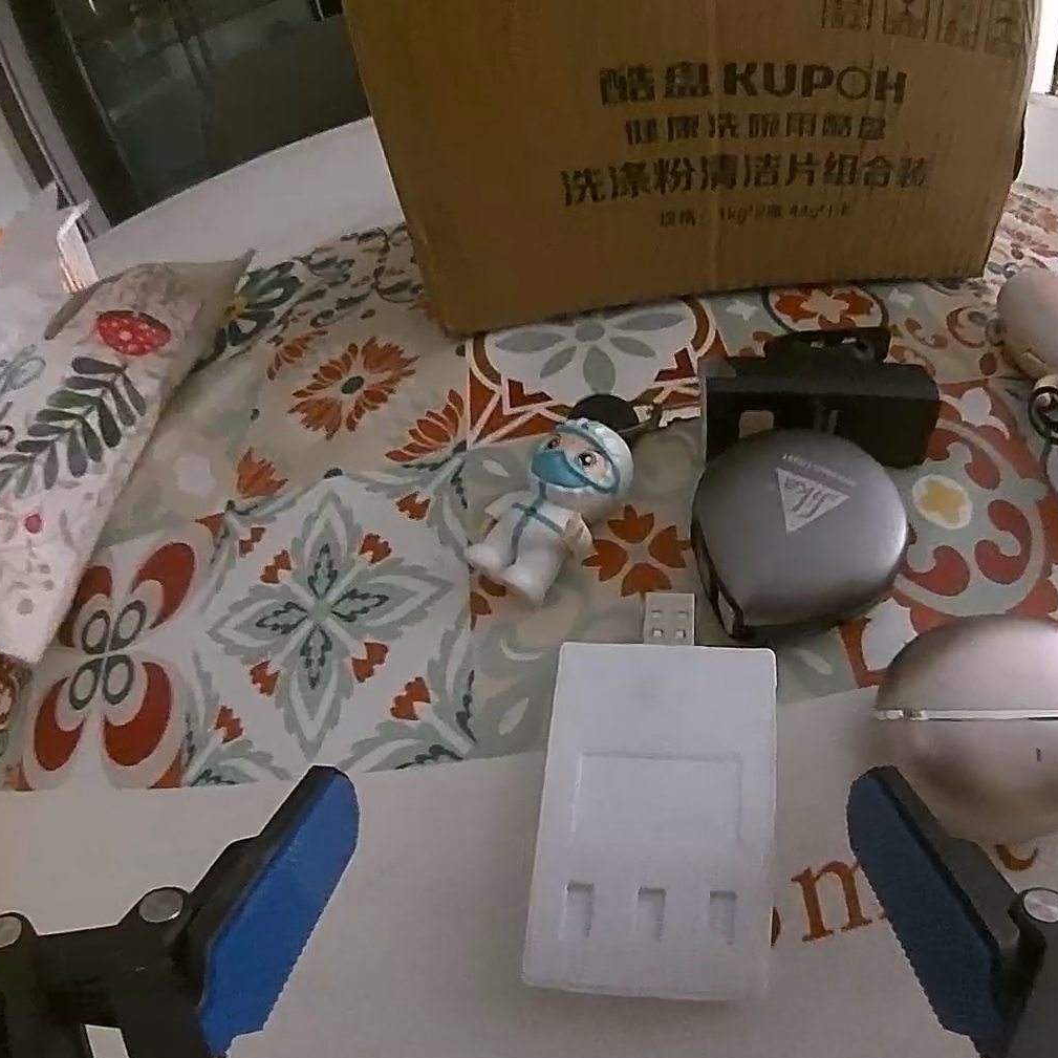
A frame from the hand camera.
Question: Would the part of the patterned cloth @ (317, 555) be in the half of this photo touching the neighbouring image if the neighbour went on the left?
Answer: yes

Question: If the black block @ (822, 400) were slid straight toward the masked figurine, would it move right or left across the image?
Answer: left

